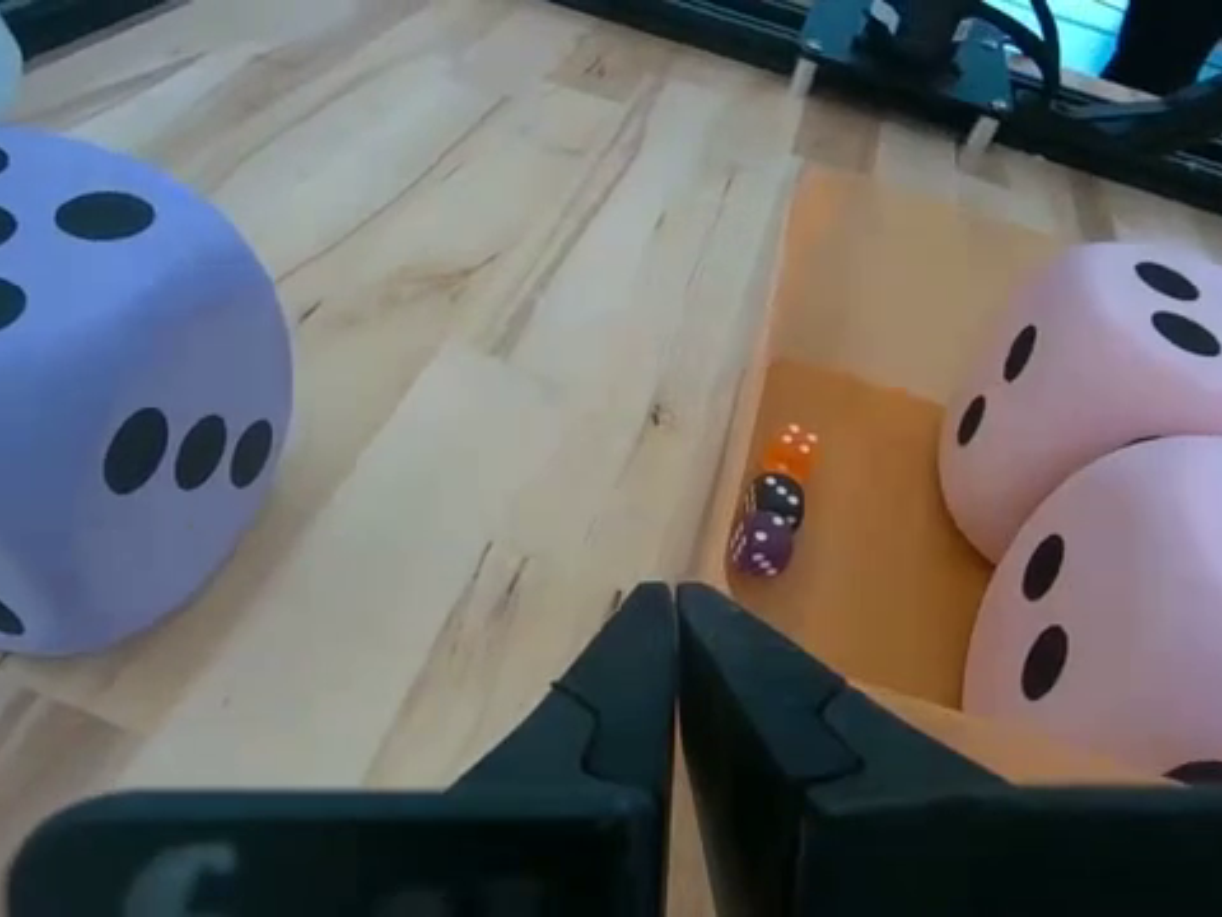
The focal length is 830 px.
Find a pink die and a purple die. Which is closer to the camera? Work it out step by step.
Pink die: pixel (1146, 345), depth ≈ 19.7 cm
Purple die: pixel (36, 334), depth ≈ 13.3 cm
Comparison: 13.3 < 19.7
Closer to the camera: purple die
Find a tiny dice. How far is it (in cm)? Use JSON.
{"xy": [790, 454], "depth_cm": 24.5}
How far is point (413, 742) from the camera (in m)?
0.18
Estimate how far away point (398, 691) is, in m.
0.19
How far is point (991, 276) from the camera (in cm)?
26.4
